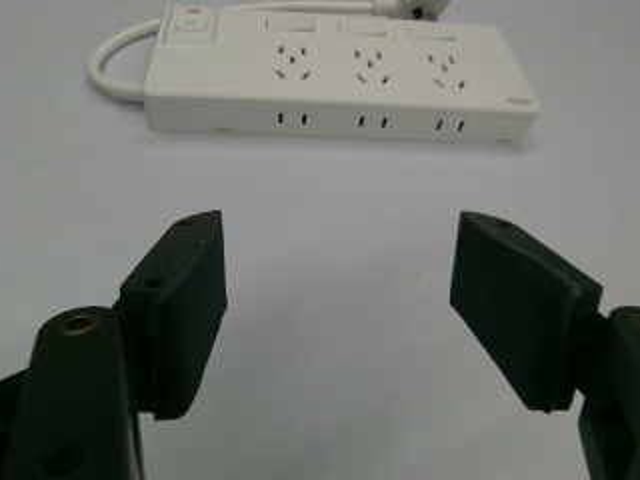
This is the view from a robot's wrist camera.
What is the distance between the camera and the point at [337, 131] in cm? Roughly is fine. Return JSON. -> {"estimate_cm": 24}
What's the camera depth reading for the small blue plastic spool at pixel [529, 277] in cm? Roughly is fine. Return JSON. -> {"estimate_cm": null}
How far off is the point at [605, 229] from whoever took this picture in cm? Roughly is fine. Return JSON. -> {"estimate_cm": 23}
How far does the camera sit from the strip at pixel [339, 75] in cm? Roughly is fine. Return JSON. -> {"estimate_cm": 24}
